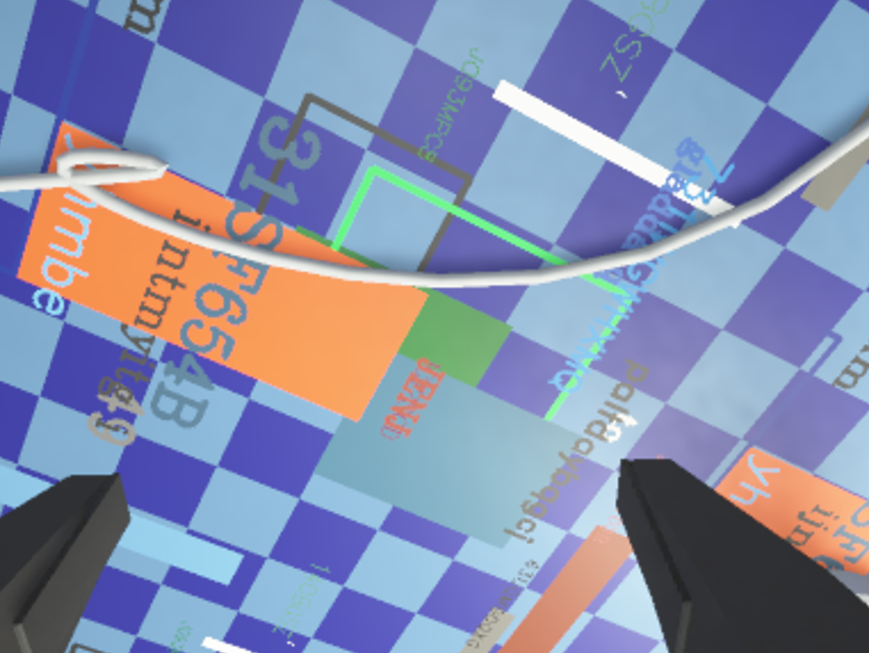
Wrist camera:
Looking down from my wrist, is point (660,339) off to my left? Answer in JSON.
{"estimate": false}
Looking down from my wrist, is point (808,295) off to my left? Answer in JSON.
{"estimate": false}
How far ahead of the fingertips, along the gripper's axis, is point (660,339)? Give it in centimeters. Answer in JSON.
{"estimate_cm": 21}
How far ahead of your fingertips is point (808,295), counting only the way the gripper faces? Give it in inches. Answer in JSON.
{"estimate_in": 8}
